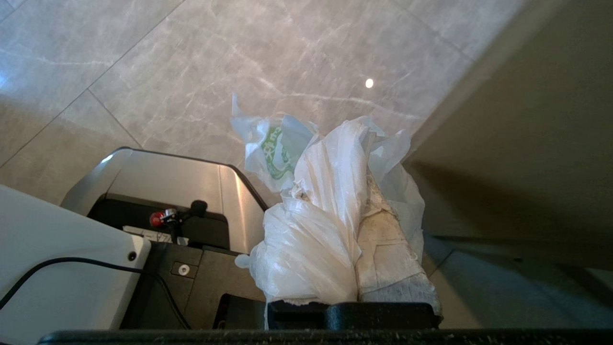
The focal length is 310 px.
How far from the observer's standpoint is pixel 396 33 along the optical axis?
35.14 inches

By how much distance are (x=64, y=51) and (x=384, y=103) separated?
100.7 cm

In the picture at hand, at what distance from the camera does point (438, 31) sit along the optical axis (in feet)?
2.896

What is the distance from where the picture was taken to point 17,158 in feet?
3.023

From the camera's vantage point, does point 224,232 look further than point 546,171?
Yes

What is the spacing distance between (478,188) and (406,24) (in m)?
0.696

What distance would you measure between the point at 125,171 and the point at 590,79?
26.65 inches

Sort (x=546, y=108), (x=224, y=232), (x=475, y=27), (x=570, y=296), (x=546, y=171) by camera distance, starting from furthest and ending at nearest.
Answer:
(x=475, y=27) > (x=570, y=296) > (x=224, y=232) > (x=546, y=171) > (x=546, y=108)

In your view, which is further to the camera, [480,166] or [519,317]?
[519,317]

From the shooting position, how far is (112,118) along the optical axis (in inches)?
36.16

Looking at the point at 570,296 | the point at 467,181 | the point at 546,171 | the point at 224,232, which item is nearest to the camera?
the point at 546,171

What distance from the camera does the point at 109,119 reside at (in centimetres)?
91.9

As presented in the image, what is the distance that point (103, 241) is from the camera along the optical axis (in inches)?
13.08

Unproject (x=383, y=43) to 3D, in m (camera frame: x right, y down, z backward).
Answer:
(0.221, -0.374, -0.889)

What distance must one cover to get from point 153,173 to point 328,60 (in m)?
0.568

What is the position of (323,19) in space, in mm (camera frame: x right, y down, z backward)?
(49, -459, -920)

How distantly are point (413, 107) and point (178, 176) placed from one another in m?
0.622

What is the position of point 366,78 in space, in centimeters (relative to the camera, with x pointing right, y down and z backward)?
(16.8, -26.8, -87.3)

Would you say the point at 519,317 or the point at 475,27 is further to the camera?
the point at 475,27

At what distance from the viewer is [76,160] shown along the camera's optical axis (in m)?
0.904

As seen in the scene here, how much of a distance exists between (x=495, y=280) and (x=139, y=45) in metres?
1.195

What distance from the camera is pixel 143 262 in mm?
364

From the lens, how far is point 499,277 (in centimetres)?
74.3
